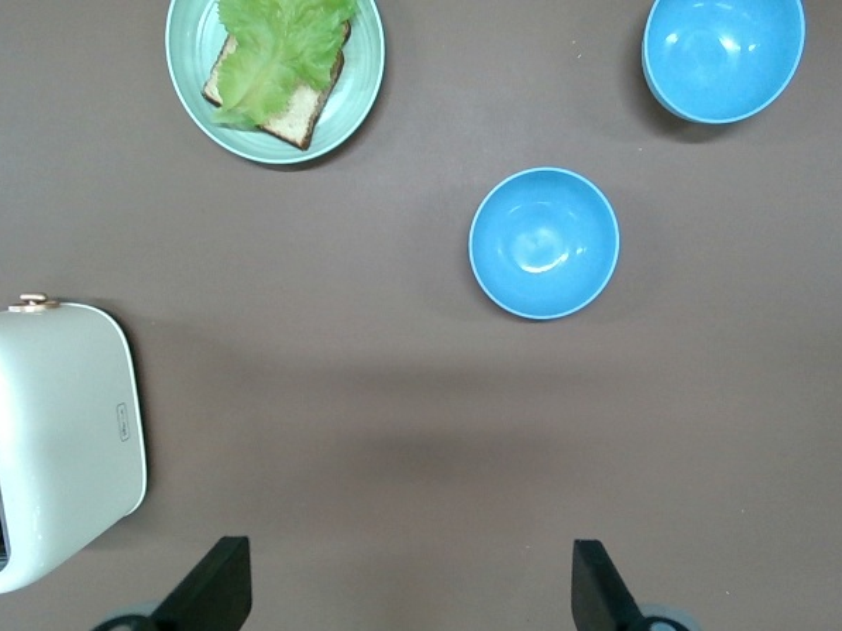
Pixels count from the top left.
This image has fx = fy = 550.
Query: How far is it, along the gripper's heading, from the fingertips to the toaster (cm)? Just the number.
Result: 28.8
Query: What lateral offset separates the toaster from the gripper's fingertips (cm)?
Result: left by 31.0
